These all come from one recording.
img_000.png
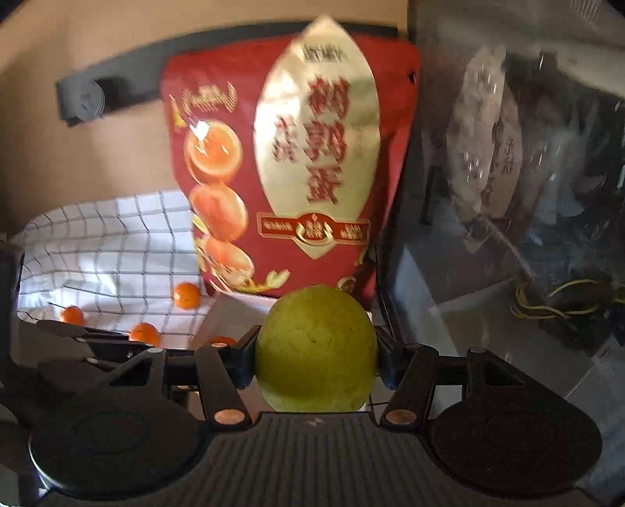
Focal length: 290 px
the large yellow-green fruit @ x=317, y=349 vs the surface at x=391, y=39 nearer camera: large yellow-green fruit @ x=317, y=349
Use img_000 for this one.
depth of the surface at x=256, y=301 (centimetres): 36.0
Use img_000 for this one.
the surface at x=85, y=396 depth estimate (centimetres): 5.0
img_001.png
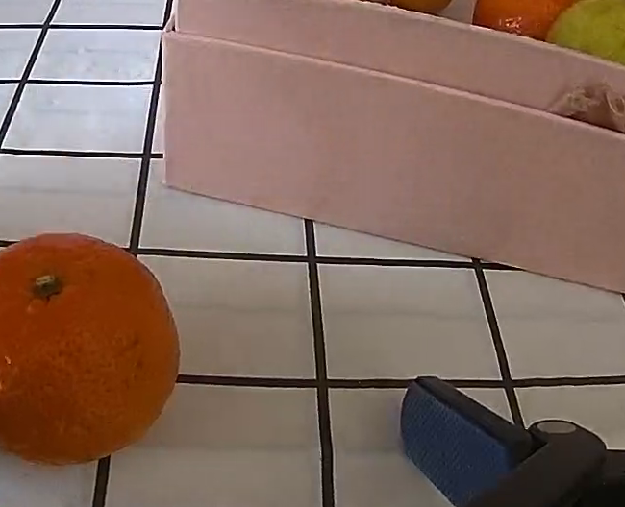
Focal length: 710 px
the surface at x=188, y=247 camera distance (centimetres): 19.2
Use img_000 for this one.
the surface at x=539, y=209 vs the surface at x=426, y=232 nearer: surface at x=539, y=209
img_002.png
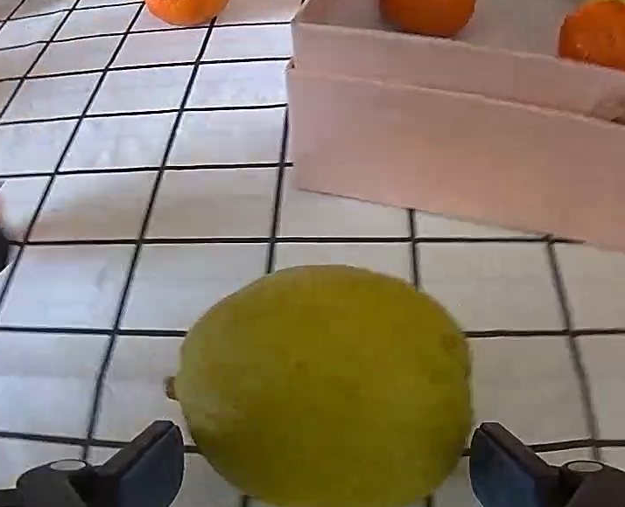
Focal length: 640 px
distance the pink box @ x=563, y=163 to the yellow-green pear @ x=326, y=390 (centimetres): 12.5
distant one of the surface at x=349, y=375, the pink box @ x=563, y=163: pink box @ x=563, y=163
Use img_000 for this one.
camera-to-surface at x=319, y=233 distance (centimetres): 31.1
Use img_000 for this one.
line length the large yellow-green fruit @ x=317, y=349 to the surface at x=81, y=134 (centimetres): 49.5
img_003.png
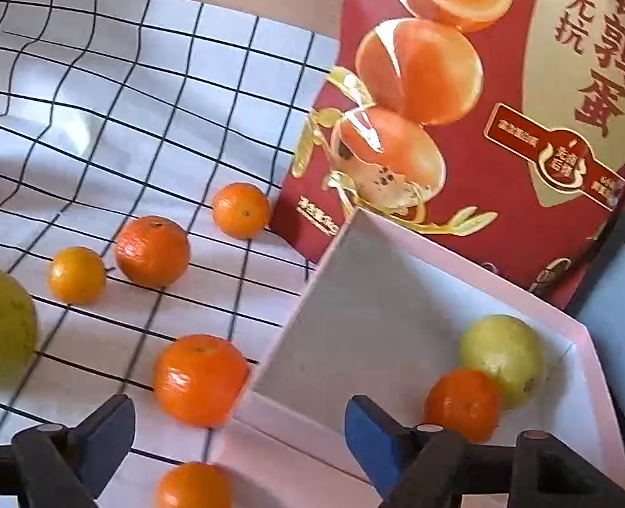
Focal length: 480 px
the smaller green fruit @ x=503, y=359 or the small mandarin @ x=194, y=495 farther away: smaller green fruit
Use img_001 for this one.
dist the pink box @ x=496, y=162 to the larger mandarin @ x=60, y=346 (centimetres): 11.5
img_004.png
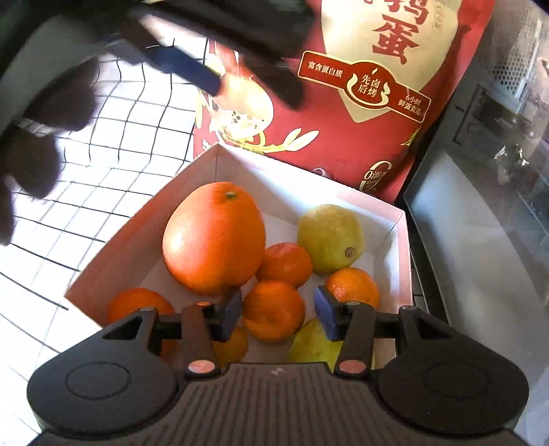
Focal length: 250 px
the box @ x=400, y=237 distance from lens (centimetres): 21.0
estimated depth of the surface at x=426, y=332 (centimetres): 7.2
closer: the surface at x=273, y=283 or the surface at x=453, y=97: surface at x=273, y=283
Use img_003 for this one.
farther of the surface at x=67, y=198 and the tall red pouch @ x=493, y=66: surface at x=67, y=198
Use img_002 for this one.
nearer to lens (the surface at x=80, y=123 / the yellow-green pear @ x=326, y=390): yellow-green pear @ x=326, y=390
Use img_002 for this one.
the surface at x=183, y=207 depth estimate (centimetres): 24.1
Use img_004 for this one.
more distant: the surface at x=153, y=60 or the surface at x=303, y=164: surface at x=303, y=164
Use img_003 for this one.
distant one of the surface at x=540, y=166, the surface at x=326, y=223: surface at x=326, y=223
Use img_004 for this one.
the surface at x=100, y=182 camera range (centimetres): 26.9
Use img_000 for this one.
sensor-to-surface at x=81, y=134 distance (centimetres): 31.9
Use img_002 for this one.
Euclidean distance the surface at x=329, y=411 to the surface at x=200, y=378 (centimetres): 2.7
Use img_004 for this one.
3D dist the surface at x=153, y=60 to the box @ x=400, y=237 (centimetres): 23.3
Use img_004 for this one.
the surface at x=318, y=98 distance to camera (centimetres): 19.9
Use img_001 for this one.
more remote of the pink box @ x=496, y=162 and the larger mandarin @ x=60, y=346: pink box
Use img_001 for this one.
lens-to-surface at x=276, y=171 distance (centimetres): 19.4
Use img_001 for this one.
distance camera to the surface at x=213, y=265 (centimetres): 18.9
